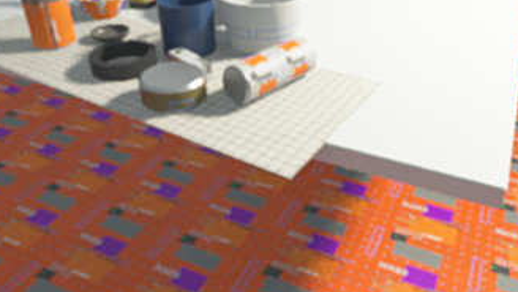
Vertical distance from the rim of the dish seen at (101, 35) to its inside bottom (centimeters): 1.1
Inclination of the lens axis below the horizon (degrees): 35
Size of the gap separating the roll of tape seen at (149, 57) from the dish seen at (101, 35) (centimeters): 4.5
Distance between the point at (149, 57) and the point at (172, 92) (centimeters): 13.1
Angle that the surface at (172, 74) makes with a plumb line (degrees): 90
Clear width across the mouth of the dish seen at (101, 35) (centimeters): 5.8
